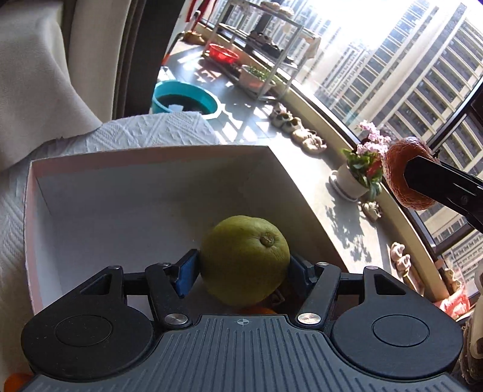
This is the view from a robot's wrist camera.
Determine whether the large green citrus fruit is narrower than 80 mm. yes
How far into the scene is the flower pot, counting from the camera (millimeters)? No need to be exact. roughly 1326 mm
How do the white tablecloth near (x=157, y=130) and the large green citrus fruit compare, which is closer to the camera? the large green citrus fruit
